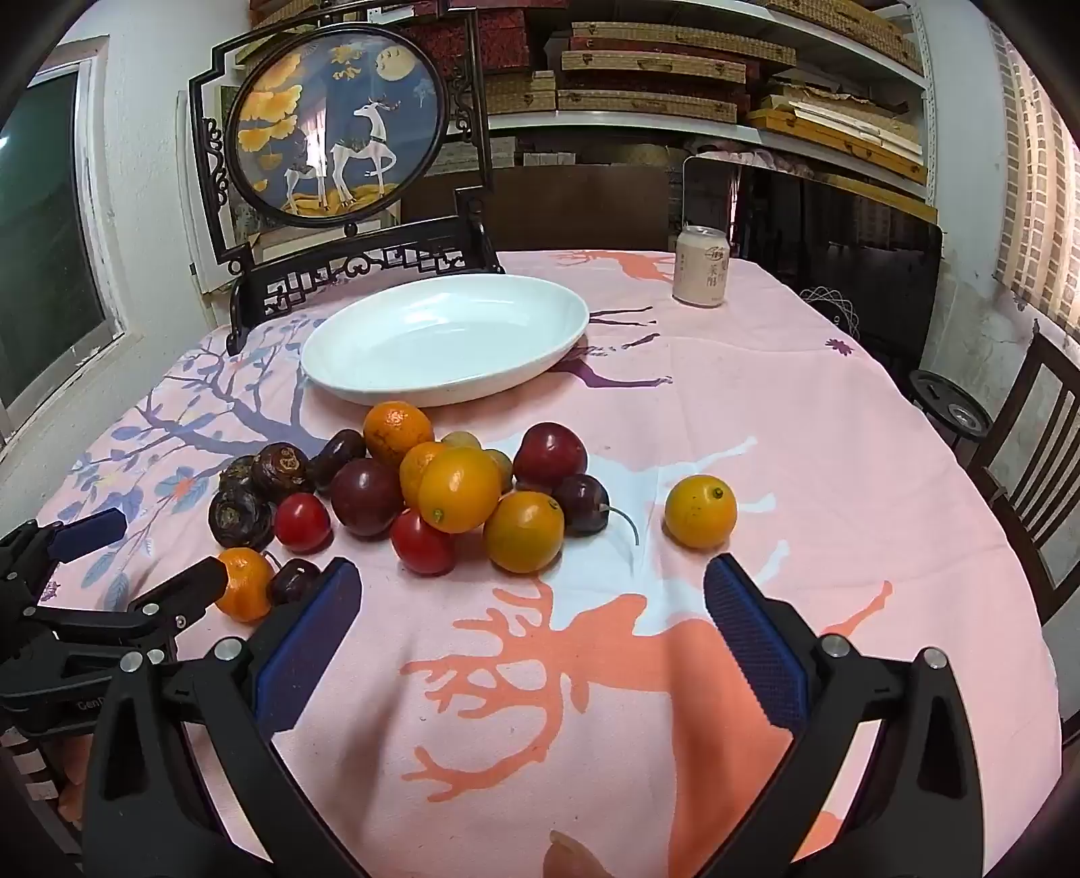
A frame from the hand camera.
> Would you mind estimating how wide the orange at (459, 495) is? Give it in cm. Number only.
3
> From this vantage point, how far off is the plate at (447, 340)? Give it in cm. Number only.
38
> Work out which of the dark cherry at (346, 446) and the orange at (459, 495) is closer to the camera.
orange
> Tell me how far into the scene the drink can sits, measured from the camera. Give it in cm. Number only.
40
